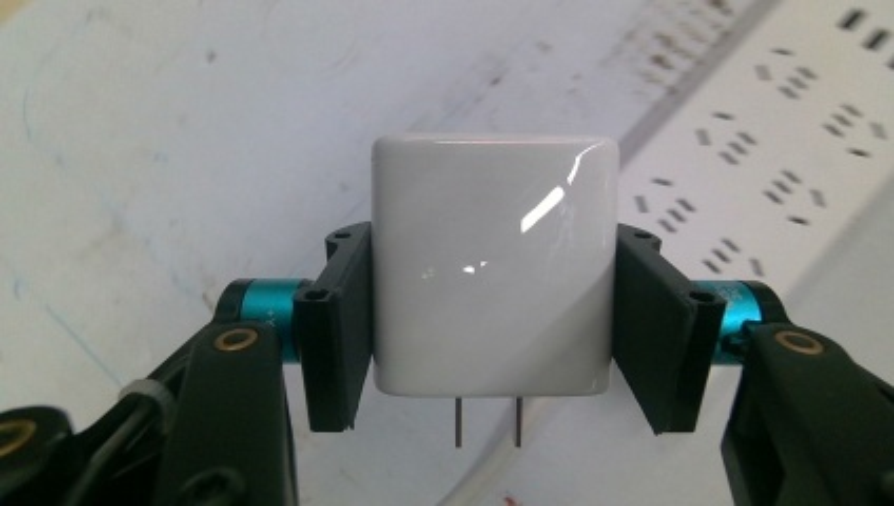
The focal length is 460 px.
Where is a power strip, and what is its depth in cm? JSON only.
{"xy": [783, 159], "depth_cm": 19.9}
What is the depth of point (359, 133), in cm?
23.2
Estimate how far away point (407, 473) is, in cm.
21.0
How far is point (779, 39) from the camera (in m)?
0.207
